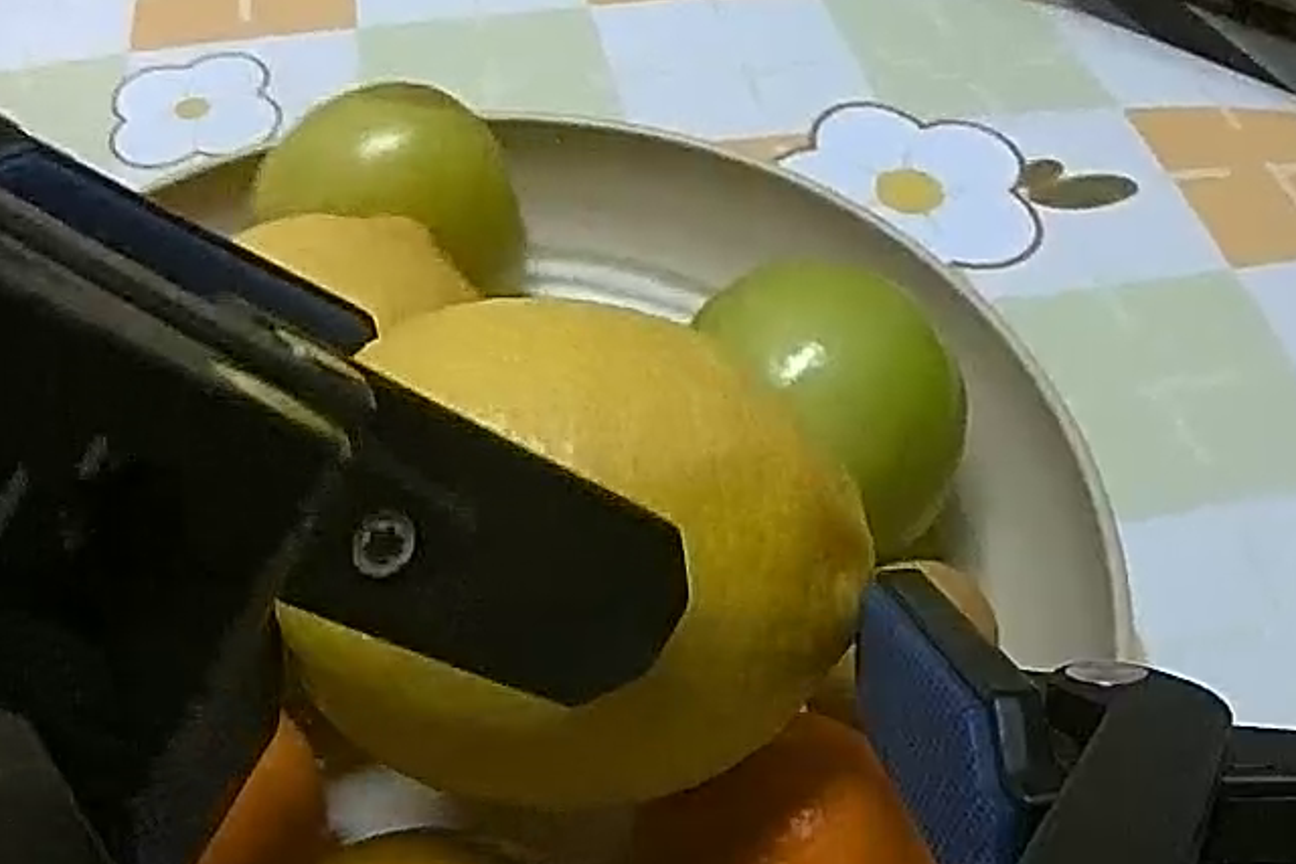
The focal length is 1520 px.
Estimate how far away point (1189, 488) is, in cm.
24.6
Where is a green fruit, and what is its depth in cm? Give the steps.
Location: (845, 347)
Endpoints: (768, 266), (949, 495)
Size in pixels = sqrt((949 - 768)^2 + (495 - 266)^2) = 292 px
Real size ≈ 4.3 cm
Distance from the camera = focal length * real size / size in pixels = 1520 * 4.3 / 292 = 22.4 cm
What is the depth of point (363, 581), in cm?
10.9
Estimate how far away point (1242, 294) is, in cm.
28.0
